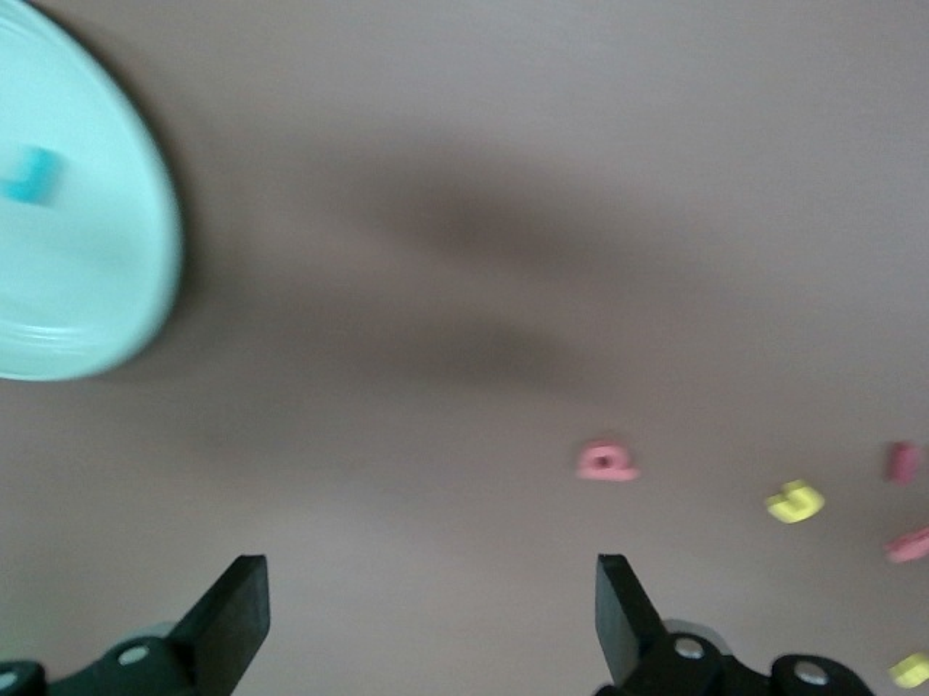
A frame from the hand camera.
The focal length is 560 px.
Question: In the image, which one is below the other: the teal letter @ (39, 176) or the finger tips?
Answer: The finger tips appear below the teal letter @ (39, 176) in the image.

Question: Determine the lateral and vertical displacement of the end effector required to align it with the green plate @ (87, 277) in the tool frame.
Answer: Shift it 196 millimetres left and 91 millimetres up.

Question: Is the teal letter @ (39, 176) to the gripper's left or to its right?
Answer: From what I can see, left.

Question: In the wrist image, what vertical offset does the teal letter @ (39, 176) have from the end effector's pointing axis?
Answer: The teal letter @ (39, 176) is 141 millimetres up.

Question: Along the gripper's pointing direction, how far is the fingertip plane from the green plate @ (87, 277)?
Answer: About 146 millimetres.

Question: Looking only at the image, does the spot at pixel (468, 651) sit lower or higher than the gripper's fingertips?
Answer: In the image, the spot at pixel (468, 651) appears lower than the gripper's fingertips.

